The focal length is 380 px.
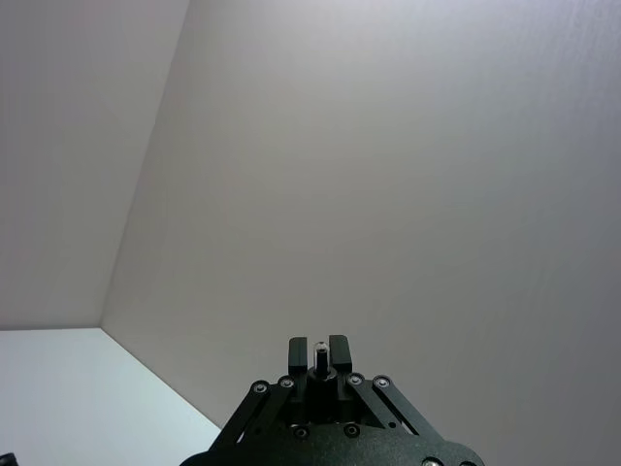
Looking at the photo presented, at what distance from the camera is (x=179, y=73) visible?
2.419 feet

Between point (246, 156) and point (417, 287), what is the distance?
33.6cm

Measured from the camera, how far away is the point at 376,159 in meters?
0.484

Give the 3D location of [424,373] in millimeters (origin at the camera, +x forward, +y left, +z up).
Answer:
(425, -129, -156)

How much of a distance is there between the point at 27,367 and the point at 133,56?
1.797 feet

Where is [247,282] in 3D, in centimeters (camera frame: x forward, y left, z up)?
(58.1, 9.2, -7.3)

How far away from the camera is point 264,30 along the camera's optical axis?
0.617 metres

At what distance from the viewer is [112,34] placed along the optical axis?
646mm

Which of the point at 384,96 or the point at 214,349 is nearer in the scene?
the point at 384,96

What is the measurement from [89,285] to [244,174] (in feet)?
1.341

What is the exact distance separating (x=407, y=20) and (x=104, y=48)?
0.502 m

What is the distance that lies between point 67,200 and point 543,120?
0.731 meters

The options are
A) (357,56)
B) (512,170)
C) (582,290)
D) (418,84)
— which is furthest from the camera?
(357,56)

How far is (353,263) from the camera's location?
48.9cm

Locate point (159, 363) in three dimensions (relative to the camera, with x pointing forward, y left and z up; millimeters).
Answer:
(672, 264, -230)

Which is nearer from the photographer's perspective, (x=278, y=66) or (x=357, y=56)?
(x=357, y=56)

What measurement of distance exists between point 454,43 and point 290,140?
24.7cm

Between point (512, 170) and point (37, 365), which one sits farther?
point (37, 365)

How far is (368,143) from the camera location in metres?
0.493

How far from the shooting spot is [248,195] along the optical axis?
59.9 centimetres

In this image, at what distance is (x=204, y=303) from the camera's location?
62.8cm

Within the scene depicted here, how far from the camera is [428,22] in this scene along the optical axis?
18.26 inches

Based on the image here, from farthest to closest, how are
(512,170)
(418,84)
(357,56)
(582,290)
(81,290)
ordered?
(81,290) > (357,56) > (418,84) > (512,170) > (582,290)
